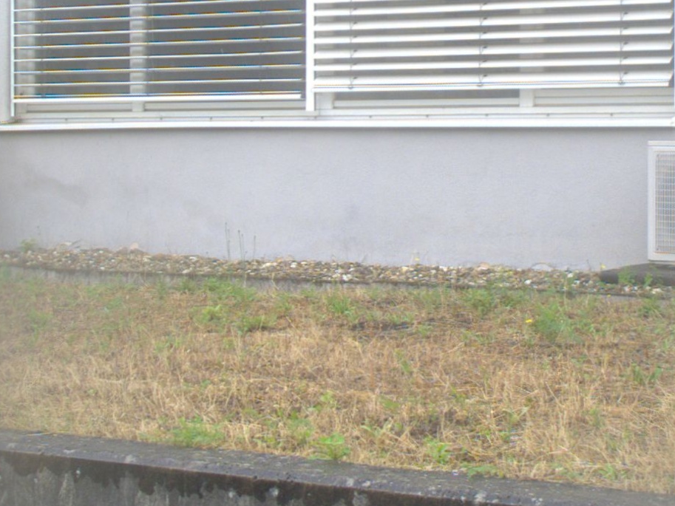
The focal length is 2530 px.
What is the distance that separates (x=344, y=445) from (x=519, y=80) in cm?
560

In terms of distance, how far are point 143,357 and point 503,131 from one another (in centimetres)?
343

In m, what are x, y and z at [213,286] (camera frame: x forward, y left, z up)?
(11.82, 0.58, -0.16)

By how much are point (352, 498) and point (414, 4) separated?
6.82 meters

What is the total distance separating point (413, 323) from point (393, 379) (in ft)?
6.04

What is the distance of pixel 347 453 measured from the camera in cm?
616

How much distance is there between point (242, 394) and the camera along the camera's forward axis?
24.2ft

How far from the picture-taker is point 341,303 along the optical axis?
35.7ft

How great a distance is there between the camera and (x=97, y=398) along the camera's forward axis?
298 inches

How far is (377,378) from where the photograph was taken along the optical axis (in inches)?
315

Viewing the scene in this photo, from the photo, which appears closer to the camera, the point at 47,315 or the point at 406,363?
the point at 406,363

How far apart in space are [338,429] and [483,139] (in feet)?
17.7

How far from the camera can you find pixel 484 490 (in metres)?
5.76

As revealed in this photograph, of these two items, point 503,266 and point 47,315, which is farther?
point 503,266

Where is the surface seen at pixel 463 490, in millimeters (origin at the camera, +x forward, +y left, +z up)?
(5835, -290, -542)

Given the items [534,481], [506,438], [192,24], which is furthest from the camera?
[192,24]

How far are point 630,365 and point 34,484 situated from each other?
2905 mm

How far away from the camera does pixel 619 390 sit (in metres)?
7.86

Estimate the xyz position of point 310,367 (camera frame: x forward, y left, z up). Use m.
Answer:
(8.45, 0.09, -0.38)

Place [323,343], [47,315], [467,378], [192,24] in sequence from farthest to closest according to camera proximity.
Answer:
[192,24], [47,315], [323,343], [467,378]

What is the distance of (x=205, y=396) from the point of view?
764 centimetres

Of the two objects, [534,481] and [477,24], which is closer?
[534,481]

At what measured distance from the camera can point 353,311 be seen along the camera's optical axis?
10192mm
